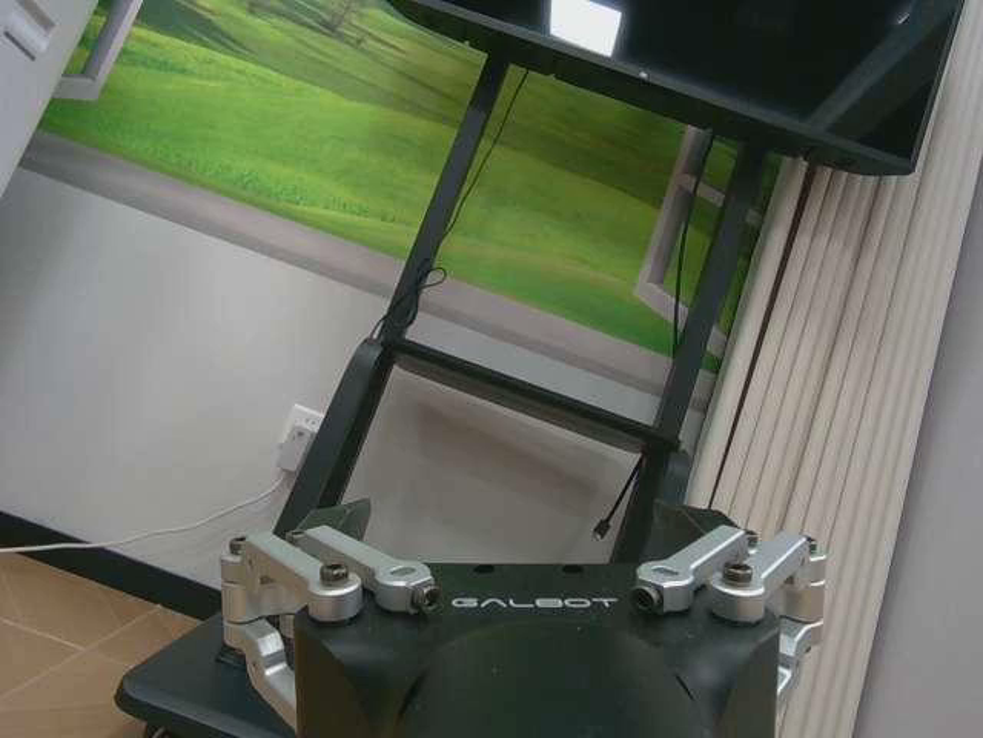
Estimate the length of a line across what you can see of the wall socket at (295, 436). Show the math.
Physical size ≈ 12.5 cm
Edges: (281, 468), (309, 409)
Size in the image = √((309 - 281)² + (468 - 409)²) = 65 px
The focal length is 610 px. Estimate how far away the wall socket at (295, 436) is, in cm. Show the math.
Depth = focal length · physical size / size in the image = 610 · 12.5 / 65 = 117.3 cm
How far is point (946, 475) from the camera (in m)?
1.04
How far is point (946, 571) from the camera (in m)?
0.98
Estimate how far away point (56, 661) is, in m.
0.84
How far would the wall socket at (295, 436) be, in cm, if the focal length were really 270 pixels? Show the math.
Depth = focal length · physical size / size in the image = 270 · 12.5 / 65 = 51.9 cm
